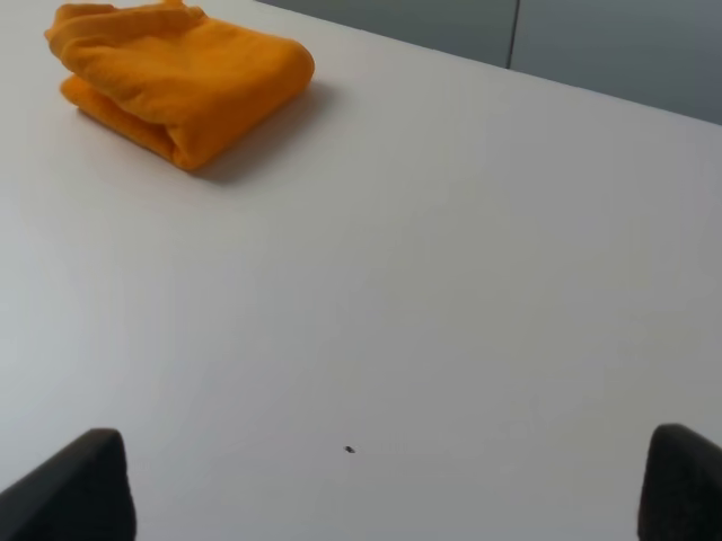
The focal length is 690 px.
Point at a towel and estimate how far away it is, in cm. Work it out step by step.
Position in the image: (182, 73)
Endpoints: (45, 36), (268, 116)
Size in pixels = √((268 - 45)² + (116 - 36)²) = 237 px
Real size ≈ 18.9 cm
Depth = focal length × real size / size in pixels = 690 × 18.9 / 237 = 55.0 cm
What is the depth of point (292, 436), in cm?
39.9
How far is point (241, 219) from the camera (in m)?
0.505
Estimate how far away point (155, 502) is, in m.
0.374
